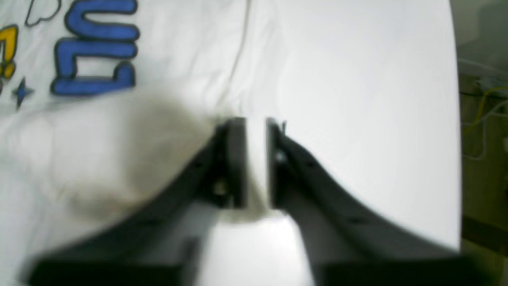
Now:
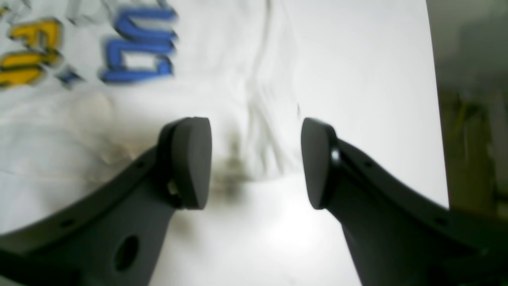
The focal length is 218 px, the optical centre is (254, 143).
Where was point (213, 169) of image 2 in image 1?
hidden
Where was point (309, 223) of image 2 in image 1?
[289, 257]
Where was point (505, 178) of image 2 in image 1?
out of view
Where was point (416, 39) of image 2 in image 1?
[427, 35]
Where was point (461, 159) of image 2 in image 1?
[475, 154]
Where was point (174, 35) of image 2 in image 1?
[137, 35]
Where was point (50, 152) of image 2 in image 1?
out of view
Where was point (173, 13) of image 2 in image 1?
[136, 8]
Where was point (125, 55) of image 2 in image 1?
[80, 61]
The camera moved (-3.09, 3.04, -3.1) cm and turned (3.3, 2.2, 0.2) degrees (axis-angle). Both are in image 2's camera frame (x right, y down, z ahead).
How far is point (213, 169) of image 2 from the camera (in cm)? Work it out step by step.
Same point in image 1: hidden, so can't triangulate
Depth ≈ 21.3 cm
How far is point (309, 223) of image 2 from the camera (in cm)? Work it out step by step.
Same point in image 1: (289, 257)
Lens distortion: small
Without the rotation = (289, 257) rotated by (-3.3, -2.2, -0.2) degrees = (282, 273)
Parallax in y = 273 - 223 = 50 px
Pixels from centre = 273 - 143 = 130 px
Depth = (focal length · move down - pixels from centre · move ahead) / parallax = (218 · 3.04 - 130 · (-3.1)) / 50 = (662.72 - (-403)) / 50 = 1065.72 / 50 = 21.3 cm
